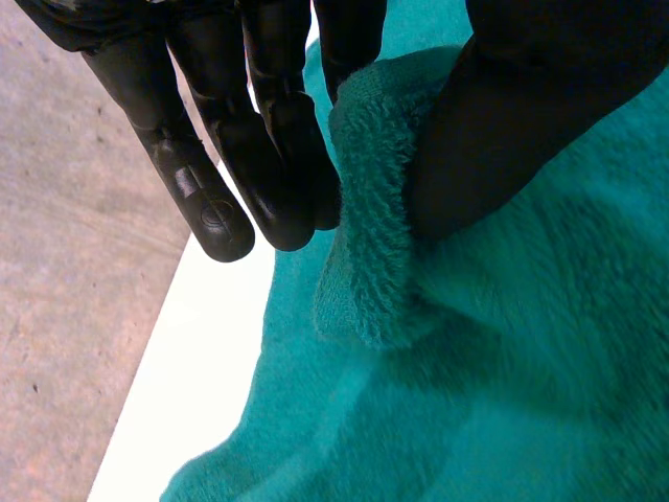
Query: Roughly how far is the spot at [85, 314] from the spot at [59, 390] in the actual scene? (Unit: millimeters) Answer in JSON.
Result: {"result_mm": 92}
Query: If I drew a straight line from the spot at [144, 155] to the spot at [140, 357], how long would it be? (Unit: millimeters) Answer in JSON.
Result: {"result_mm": 275}
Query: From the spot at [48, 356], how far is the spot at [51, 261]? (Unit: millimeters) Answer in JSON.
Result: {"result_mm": 112}
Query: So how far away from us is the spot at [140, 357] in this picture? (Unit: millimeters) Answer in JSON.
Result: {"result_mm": 539}
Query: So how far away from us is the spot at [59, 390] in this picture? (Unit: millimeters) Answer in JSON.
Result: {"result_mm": 484}
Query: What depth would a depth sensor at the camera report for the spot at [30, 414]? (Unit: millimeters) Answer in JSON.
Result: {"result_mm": 468}
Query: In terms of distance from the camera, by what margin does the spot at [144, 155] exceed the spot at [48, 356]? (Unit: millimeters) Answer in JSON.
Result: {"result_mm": 86}
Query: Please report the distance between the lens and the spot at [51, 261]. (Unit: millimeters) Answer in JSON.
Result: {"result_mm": 492}
